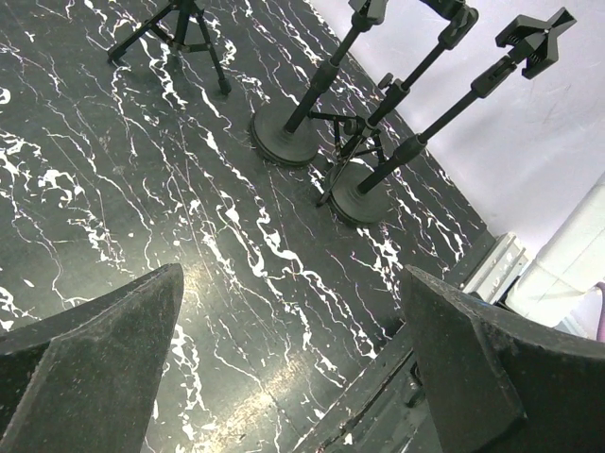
Which one is deeper in the image, pixel [271, 372] or pixel [580, 25]?
Answer: pixel [580, 25]
Which one is deeper in the image, pixel [239, 272] or pixel [492, 439]?
Answer: pixel [239, 272]
Which one is deeper in the image, pixel [344, 229] or pixel [292, 310]?
Answer: pixel [344, 229]
How long would a straight line from pixel [344, 229] to pixel [239, 272] be in cm?
Answer: Somewhere around 17.5 centimetres.
